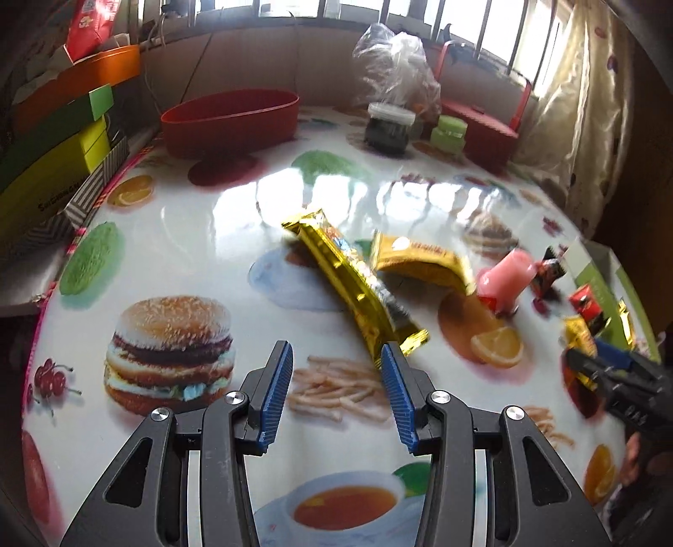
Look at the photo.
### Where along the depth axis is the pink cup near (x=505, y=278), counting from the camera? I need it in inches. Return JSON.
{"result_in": 6.4}

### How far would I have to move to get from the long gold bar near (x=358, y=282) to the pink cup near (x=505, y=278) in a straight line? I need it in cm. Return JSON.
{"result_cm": 11.5}

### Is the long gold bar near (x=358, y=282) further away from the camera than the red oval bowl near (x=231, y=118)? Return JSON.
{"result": false}

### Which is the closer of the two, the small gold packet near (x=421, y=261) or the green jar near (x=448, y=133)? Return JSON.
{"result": "small gold packet"}

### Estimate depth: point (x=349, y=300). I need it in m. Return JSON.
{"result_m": 0.154}

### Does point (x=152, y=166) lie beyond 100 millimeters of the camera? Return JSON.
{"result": true}

